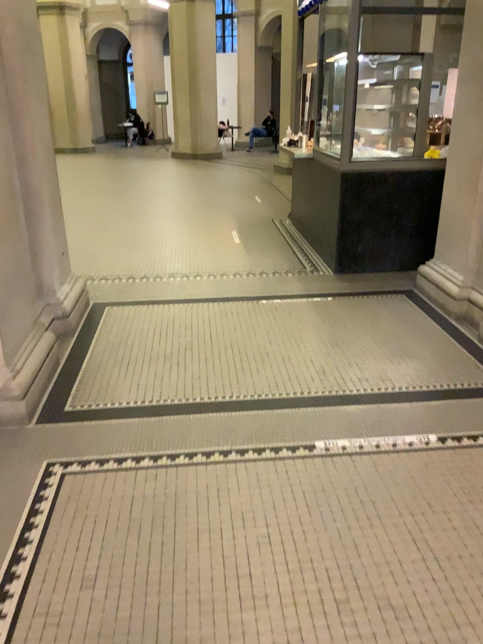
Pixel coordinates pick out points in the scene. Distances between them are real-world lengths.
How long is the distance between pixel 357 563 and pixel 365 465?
1.86ft

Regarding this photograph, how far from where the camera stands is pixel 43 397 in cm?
292

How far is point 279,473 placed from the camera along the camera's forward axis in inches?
92.5

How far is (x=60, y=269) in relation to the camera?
12.7 ft

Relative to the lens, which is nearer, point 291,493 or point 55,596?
point 55,596

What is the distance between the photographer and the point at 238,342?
3.63m

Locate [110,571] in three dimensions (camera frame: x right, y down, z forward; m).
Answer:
(-0.45, 0.89, 1.86)

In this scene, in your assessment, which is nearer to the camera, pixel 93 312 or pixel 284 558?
pixel 284 558

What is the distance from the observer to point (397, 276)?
4.86m

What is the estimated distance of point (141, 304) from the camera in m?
4.27

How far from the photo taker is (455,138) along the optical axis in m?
3.93

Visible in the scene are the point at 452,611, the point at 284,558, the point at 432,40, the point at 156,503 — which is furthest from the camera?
the point at 432,40

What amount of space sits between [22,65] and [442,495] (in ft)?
9.99

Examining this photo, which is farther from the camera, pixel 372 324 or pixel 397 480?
pixel 372 324

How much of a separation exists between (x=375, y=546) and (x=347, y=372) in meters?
1.36

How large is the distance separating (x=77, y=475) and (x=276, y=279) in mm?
2806

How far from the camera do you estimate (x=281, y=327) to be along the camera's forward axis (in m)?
3.86

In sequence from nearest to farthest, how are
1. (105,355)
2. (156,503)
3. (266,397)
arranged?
(156,503) < (266,397) < (105,355)

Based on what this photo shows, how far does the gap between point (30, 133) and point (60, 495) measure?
6.94 feet

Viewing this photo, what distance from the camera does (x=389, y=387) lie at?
302cm

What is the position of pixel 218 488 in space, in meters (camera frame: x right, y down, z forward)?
(-0.09, 0.73, 2.27)

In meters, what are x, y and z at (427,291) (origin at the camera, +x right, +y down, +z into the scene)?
(1.55, -0.19, 4.45)

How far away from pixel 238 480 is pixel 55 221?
2428 millimetres
